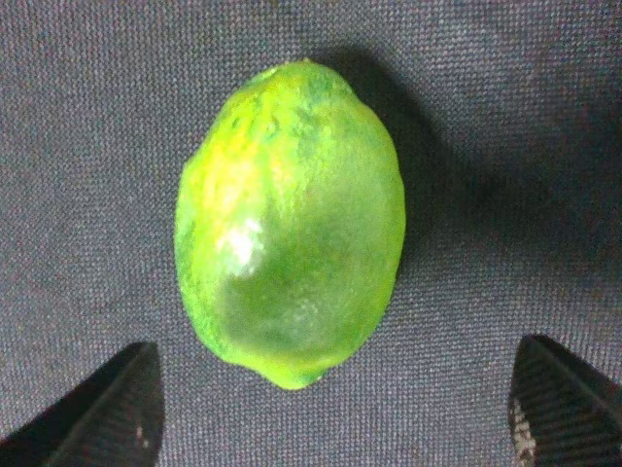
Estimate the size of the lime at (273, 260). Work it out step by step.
True size ≈ 7.7 cm
Edges: (227, 361), (352, 93)
Apparent size = √((352 - 227)² + (361 - 93)²) = 296 px
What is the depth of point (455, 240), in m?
0.196
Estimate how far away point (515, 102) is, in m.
0.185
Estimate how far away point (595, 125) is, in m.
0.185
